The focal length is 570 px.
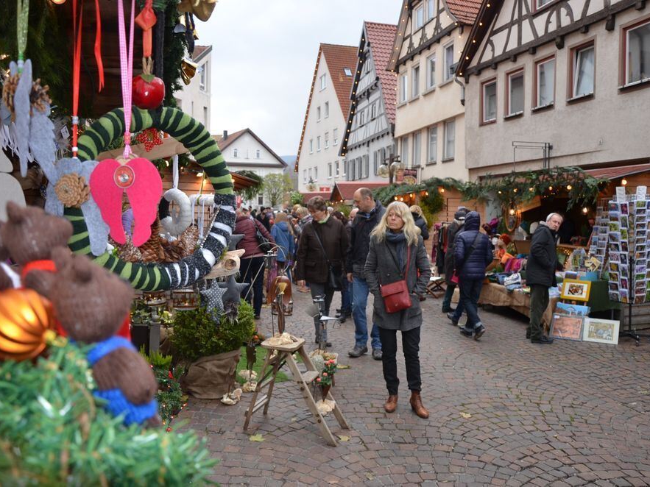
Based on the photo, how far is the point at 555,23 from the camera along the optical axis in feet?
43.4

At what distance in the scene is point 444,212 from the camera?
16082mm

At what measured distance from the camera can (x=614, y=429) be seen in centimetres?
486

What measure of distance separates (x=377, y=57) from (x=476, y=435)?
80.9 ft

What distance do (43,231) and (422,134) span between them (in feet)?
67.2

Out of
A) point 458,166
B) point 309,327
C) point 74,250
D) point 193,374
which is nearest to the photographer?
point 74,250

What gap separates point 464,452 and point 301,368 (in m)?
2.25

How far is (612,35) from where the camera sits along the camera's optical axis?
1150cm

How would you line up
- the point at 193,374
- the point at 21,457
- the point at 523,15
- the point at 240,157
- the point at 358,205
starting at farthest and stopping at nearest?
the point at 240,157, the point at 523,15, the point at 358,205, the point at 193,374, the point at 21,457

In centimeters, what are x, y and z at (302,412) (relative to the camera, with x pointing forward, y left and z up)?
(508, 20, -151)

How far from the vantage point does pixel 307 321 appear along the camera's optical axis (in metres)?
9.39

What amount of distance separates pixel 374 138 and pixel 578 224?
50.2ft

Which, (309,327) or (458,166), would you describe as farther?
(458,166)

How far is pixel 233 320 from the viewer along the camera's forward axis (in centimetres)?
536

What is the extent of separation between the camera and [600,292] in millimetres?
8532

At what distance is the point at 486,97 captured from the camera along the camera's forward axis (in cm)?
1626

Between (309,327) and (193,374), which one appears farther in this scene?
(309,327)

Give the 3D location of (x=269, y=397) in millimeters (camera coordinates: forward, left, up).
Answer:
(4773, 471, -1296)

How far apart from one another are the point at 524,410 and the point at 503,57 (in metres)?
12.1

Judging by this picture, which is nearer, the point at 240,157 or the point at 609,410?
the point at 609,410

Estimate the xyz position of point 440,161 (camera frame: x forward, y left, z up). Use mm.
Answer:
(19280, -3899, 2771)

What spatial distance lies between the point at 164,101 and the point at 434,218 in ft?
42.2

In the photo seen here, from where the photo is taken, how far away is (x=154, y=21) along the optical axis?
2.73 meters
